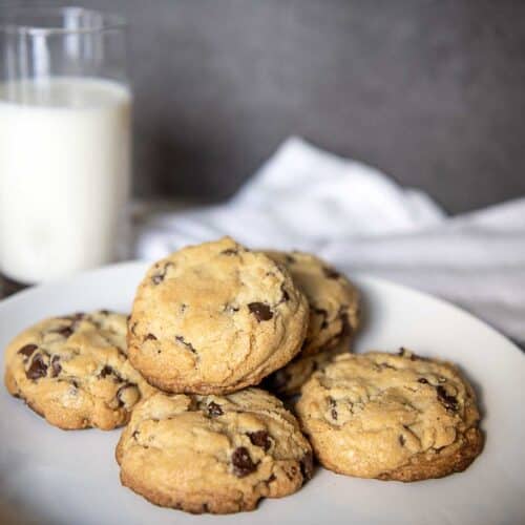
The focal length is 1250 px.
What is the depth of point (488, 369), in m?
0.561
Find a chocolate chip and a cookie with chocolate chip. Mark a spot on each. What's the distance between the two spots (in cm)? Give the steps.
Chocolate chip: at (243, 462), depth ≈ 47.2 cm
Cookie with chocolate chip: at (212, 450), depth ≈ 47.5 cm
Offset across the image ≈ 1.2 cm
Depth offset = 47.5 − 47.2 = 0.3 cm
Distance = √(offset across the image² + depth offset²) = √(1.2² + 0.3²) = 1.2 cm
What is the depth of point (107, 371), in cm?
52.5
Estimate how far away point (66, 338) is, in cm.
54.4
